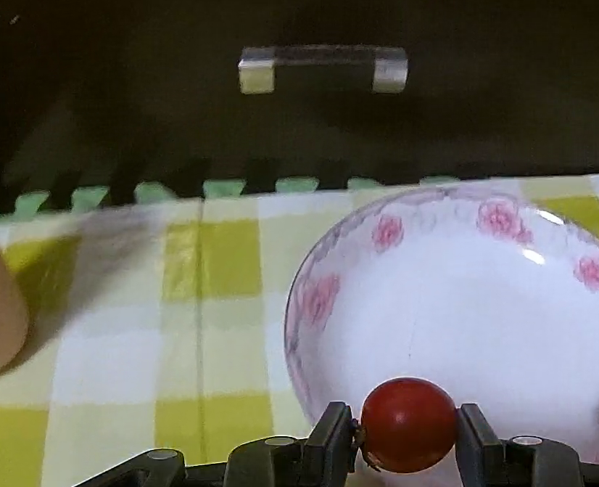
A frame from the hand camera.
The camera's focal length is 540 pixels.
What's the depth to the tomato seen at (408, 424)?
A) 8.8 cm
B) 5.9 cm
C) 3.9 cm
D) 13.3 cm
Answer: D) 13.3 cm
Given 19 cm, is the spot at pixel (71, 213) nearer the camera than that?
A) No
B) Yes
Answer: A) No
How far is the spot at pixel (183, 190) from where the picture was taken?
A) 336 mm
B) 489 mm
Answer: A) 336 mm
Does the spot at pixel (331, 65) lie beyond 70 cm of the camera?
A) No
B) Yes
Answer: A) No
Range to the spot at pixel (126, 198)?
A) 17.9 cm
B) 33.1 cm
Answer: B) 33.1 cm
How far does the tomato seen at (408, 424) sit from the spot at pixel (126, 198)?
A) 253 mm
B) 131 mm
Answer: A) 253 mm
